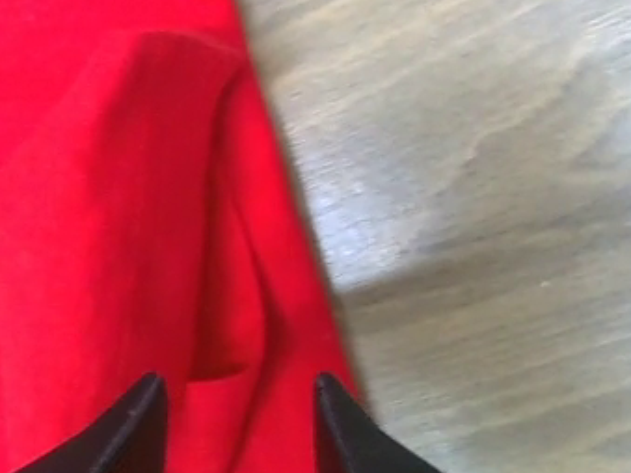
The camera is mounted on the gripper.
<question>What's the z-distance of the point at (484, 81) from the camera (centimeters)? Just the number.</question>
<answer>16.9</answer>
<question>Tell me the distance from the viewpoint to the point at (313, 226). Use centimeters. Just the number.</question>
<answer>18.4</answer>
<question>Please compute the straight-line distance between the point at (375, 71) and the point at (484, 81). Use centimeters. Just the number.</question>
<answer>2.5</answer>
